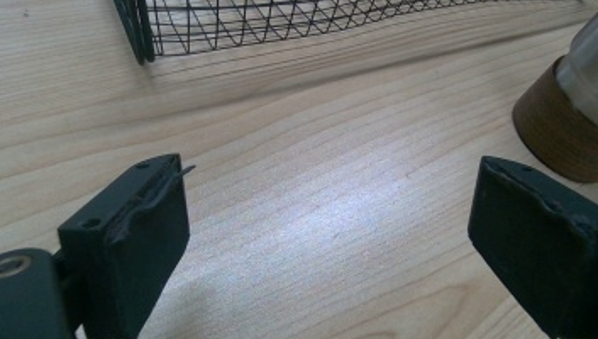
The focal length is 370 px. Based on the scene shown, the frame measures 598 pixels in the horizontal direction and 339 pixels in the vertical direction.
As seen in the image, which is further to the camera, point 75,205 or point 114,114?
point 114,114

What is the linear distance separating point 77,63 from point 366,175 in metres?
0.147

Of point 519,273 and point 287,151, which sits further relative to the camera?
point 287,151

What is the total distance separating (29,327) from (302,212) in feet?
0.361

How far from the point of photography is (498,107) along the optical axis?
8.46 inches

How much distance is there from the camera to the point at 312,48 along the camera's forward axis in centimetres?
21.3

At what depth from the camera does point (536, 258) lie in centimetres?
7.8

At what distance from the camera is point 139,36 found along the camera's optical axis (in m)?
0.169

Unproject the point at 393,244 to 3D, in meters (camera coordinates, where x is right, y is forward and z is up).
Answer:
(0.040, 0.153, -0.032)

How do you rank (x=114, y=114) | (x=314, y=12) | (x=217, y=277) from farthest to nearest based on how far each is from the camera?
(x=314, y=12) → (x=114, y=114) → (x=217, y=277)

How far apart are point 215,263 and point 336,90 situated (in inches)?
4.36

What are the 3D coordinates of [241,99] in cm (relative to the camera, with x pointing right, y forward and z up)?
(-2.8, 18.3, 3.5)

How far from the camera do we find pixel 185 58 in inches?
7.53

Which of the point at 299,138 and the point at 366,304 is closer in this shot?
the point at 366,304

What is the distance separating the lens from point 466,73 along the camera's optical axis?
0.228 m

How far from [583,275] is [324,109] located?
0.455 feet

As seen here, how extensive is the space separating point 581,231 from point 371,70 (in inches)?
6.36

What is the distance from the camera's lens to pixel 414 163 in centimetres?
18.0

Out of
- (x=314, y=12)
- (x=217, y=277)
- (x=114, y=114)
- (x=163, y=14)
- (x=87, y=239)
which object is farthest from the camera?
(x=314, y=12)

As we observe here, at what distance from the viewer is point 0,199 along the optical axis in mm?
137

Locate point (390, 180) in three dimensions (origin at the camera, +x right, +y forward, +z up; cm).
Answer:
(4.3, 17.1, -0.5)

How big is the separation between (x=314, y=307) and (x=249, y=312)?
0.023 m

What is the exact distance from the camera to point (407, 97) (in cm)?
20.5
